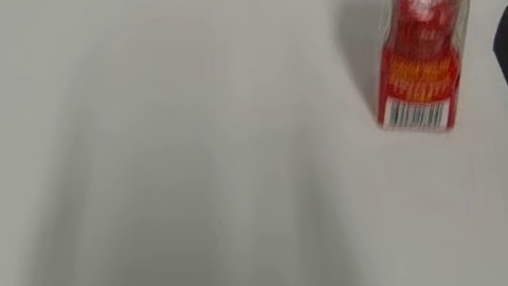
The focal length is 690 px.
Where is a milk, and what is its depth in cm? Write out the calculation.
Position in the image: (425, 24)
Opposite edges: (389, 17), (466, 25)
Apparent size = √((466 - 389)² + (25 - 17)²) = 77 px
True size ≈ 3.1 cm
Distance from the camera = focal length × true size / apparent size = 690 × 3.1 / 77 = 27.8 cm
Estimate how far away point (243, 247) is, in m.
0.276
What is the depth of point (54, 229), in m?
0.290
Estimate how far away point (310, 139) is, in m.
0.316
